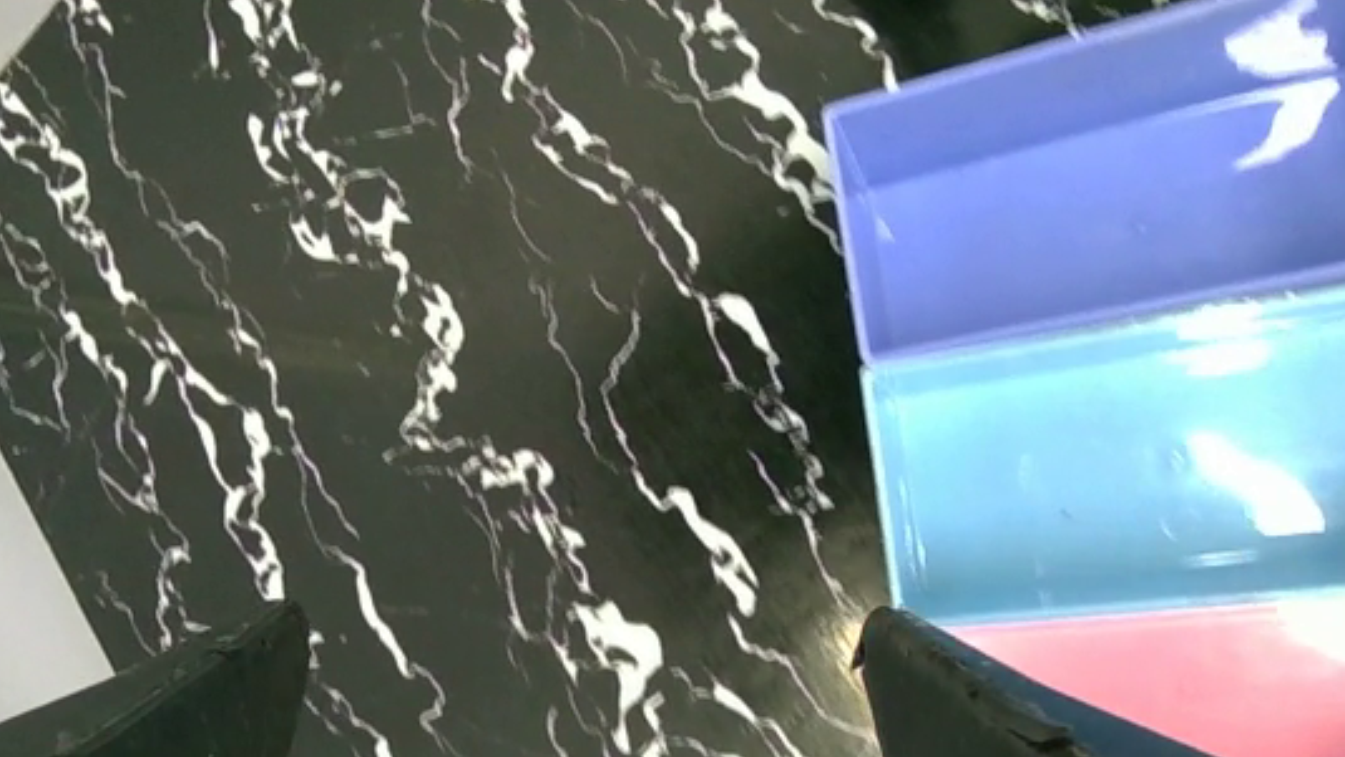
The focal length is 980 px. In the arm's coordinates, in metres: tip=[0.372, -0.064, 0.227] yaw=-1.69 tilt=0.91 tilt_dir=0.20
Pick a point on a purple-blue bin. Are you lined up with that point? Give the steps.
Purple-blue bin: at (1192, 152)
Where the gripper would land if it went straight down: (817, 540)
Error right in the image ≈ 0.113 m
Error up in the image ≈ 0.123 m
Image right, in the arm's axes = (cos(yaw), sin(yaw)) = (cos(-1.69), sin(-1.69)) = (-0.119, -0.993)
Image up, in the arm's axes = (-sin(yaw), cos(yaw)) = (0.993, -0.119)
Move = error right × image right + error up × image up = 0.113 × (-0.119, -0.993) + 0.123 × (0.993, -0.119) = (0.109, -0.127) m
Goal = tip + move = (0.372, -0.064) + (0.109, -0.127) = (0.481, -0.191) m
Distance to move = √(0.109² + (-0.127)²) = 0.167 m
Lined up (within 0.02 m)? 0.167 ≥ 0.02, so no
